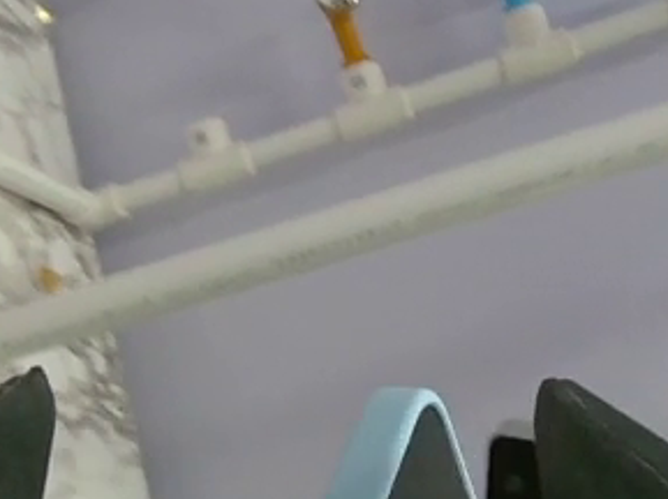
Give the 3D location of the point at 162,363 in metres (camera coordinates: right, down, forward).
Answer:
(-0.165, 0.110, 0.870)

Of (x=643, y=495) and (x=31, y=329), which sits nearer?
(x=643, y=495)

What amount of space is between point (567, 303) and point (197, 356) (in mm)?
347

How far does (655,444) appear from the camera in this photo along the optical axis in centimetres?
11.1

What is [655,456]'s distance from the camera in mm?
105

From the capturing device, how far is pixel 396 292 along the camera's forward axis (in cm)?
83.7

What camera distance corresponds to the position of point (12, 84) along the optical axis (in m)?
0.812

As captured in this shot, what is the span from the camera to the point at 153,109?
0.928m

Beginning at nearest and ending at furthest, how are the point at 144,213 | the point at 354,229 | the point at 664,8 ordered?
the point at 354,229, the point at 664,8, the point at 144,213

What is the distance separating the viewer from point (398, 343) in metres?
0.829

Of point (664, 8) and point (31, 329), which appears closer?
point (31, 329)

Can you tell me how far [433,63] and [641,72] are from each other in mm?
189

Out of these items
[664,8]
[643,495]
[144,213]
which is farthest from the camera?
[144,213]

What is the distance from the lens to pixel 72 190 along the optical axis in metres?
0.811

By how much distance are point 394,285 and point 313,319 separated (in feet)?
0.271

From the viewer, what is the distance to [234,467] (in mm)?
838

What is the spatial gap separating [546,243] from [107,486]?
17.10 inches

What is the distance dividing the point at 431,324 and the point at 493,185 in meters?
0.437

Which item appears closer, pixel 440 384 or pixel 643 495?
pixel 643 495

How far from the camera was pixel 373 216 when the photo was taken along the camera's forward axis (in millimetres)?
407

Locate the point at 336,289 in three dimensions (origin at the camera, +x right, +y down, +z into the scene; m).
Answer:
(0.002, 0.038, 0.850)

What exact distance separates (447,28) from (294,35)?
5.96 inches

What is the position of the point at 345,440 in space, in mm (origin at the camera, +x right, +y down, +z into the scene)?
(11, 174, 823)
